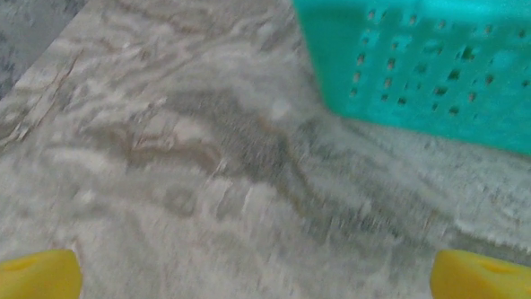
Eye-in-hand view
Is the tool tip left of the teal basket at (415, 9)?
yes
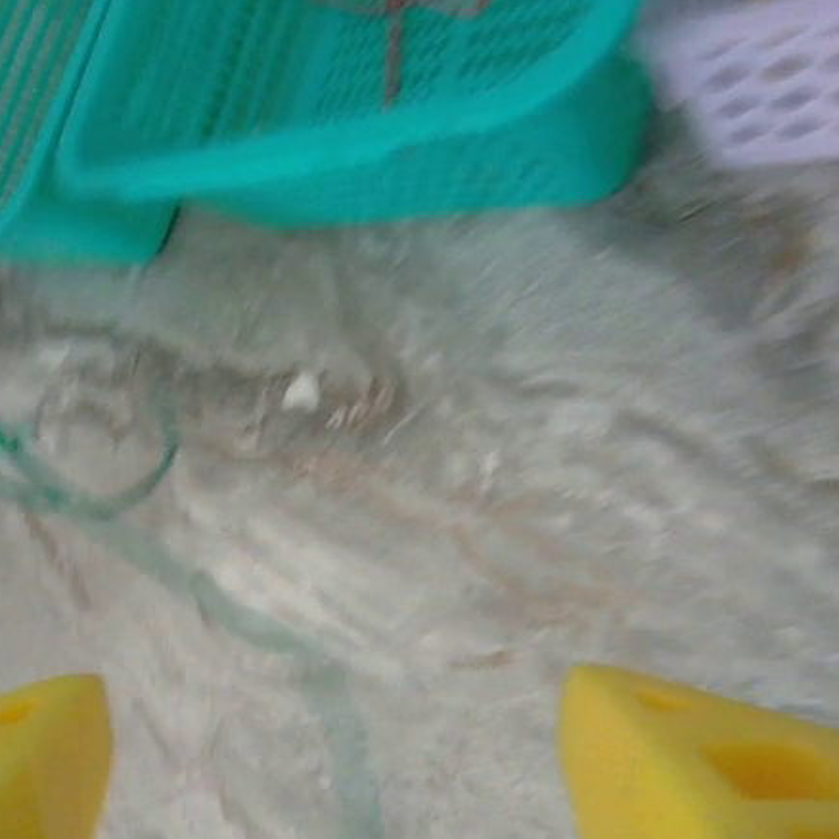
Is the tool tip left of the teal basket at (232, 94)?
no
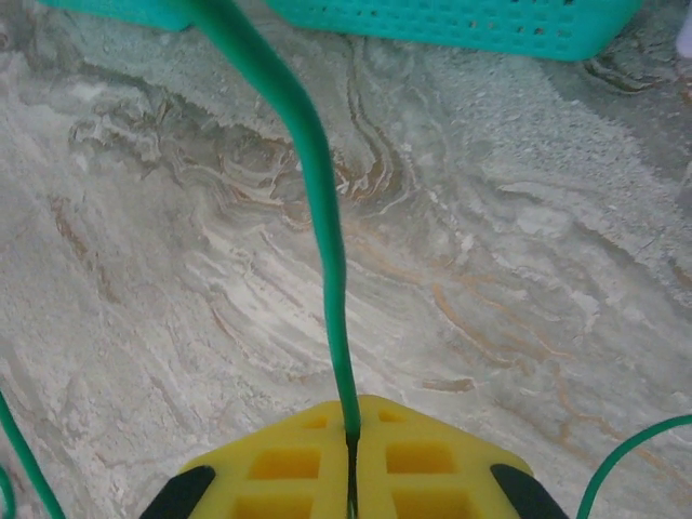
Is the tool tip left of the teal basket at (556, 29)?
yes
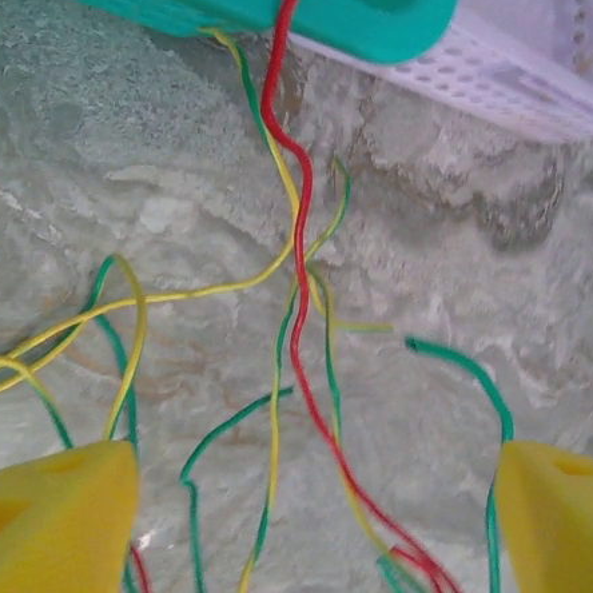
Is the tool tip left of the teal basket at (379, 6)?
yes
